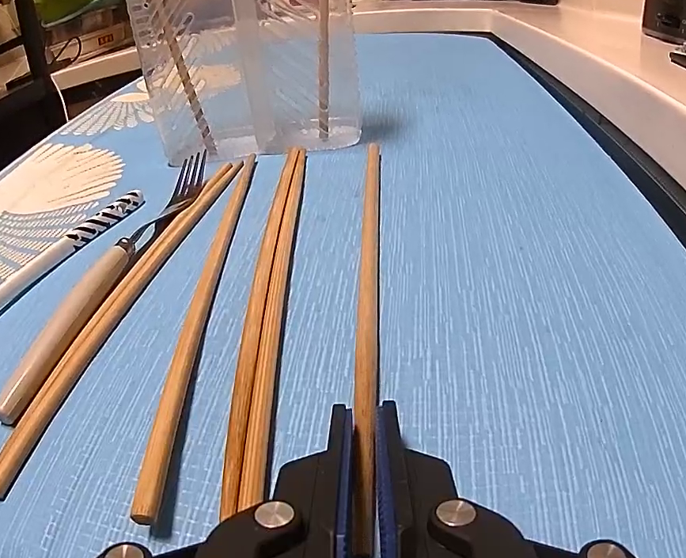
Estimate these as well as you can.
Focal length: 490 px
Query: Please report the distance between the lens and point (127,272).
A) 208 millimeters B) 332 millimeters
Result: A) 208 millimeters
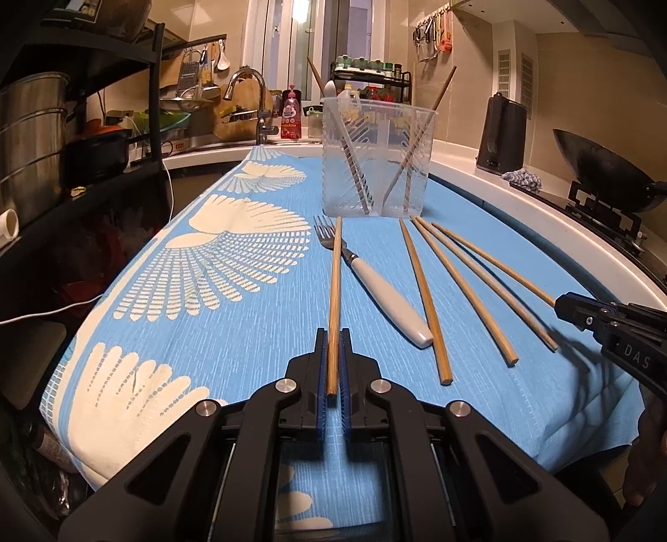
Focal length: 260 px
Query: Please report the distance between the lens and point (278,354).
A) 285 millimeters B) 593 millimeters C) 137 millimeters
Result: C) 137 millimeters
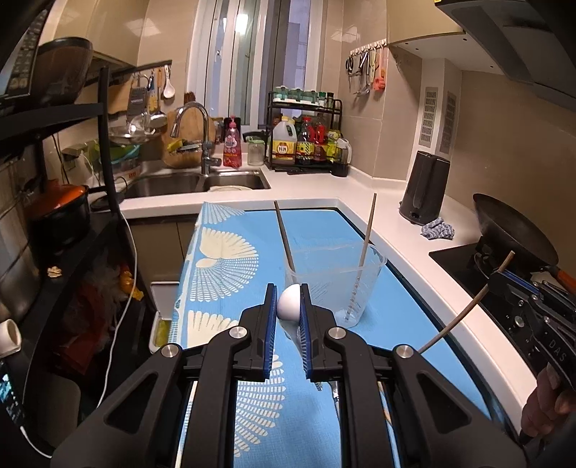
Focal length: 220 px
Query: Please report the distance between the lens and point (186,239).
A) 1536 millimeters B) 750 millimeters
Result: B) 750 millimeters
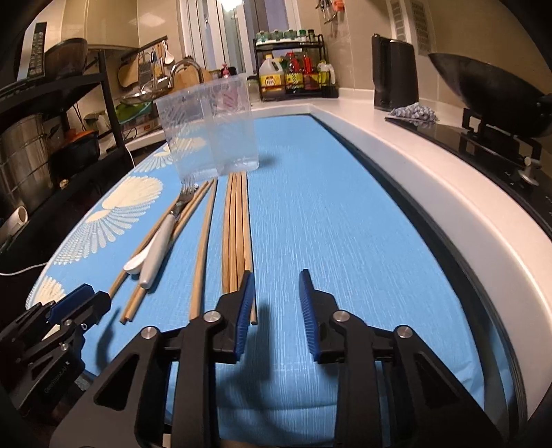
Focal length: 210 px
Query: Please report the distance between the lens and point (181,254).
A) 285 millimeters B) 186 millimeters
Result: B) 186 millimeters
